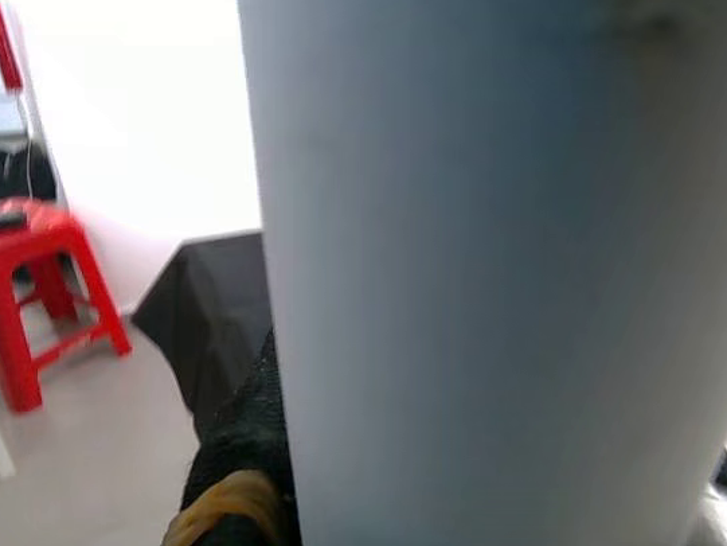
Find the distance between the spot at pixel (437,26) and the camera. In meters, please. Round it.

0.04 m

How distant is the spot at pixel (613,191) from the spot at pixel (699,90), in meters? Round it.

0.01 m

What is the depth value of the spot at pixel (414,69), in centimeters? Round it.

4 cm

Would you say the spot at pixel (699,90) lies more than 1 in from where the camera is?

Yes

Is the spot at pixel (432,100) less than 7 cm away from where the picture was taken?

Yes

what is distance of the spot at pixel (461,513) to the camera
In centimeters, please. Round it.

6 cm

